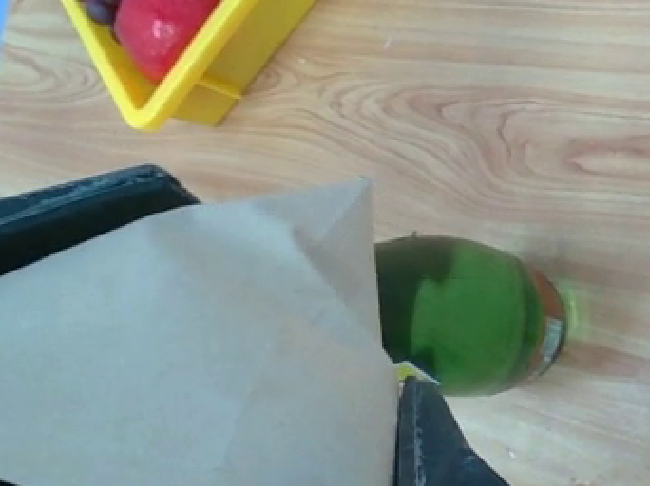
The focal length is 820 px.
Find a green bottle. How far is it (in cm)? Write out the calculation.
Pixel: (470, 308)
Endpoints: (471, 242), (471, 393)
Span in pixels = 393 - 242 = 151 px
Real span ≈ 6.2 cm
Distance = focal length × real span / span in pixels = 820 × 6.2 / 151 = 33.7 cm
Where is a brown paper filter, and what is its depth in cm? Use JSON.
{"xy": [156, 374], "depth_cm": 11.5}
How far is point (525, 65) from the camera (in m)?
0.415
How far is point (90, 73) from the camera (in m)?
0.625
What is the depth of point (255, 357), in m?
0.122
